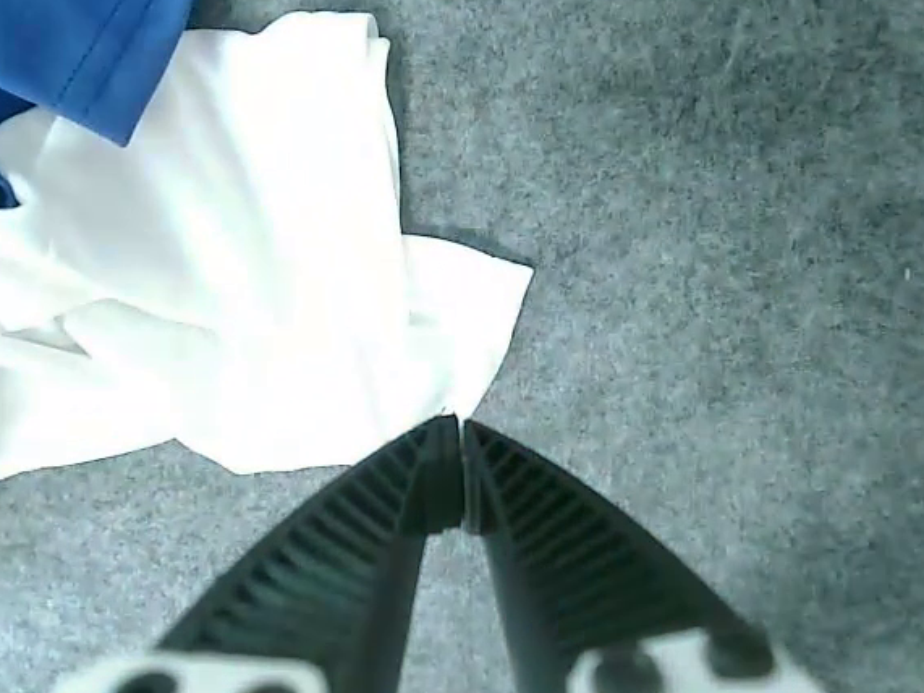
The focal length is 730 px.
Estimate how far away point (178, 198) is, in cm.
20.0
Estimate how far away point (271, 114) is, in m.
0.210
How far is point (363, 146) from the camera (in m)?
0.209
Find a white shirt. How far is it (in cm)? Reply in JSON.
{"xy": [232, 310], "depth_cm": 20.5}
